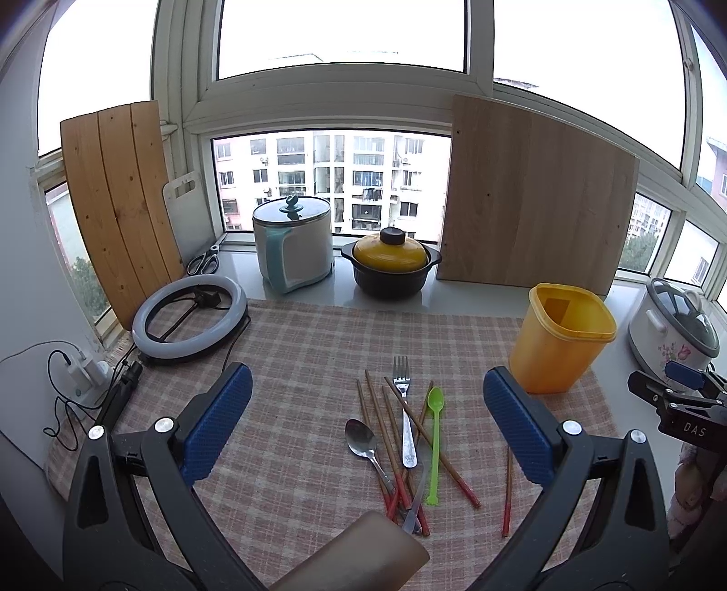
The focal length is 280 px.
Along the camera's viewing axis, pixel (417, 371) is 41 cm out.
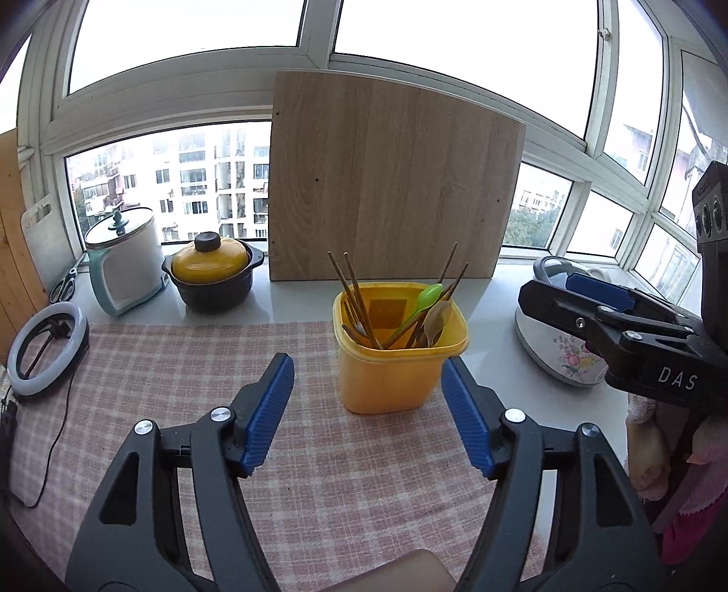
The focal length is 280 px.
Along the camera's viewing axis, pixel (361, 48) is 43 cm out.
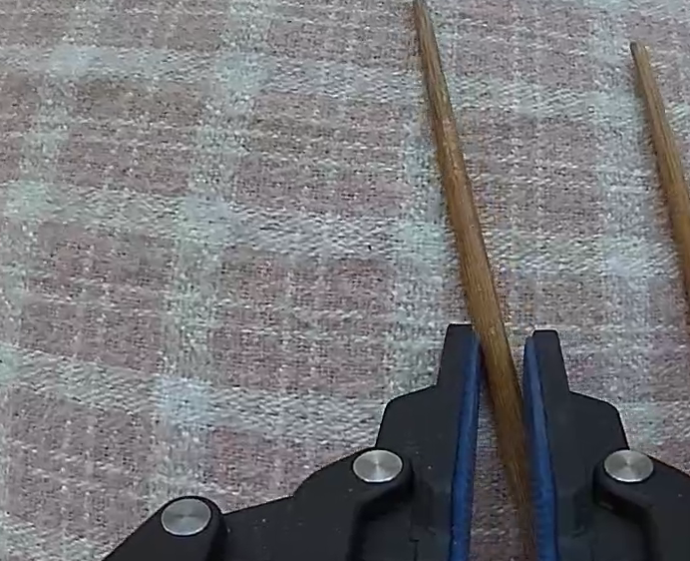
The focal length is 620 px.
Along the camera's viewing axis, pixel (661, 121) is 14 cm out.
